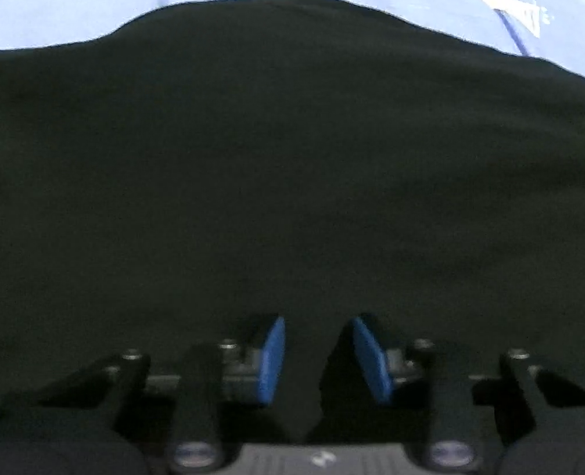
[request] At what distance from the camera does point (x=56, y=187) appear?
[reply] 143 millimetres
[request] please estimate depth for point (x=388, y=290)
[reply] 147 millimetres
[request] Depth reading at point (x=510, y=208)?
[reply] 167 millimetres
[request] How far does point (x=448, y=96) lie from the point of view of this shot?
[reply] 186 millimetres
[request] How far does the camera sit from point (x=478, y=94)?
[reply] 190 millimetres
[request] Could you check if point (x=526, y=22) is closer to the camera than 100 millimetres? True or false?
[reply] false
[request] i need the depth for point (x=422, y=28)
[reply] 212 millimetres
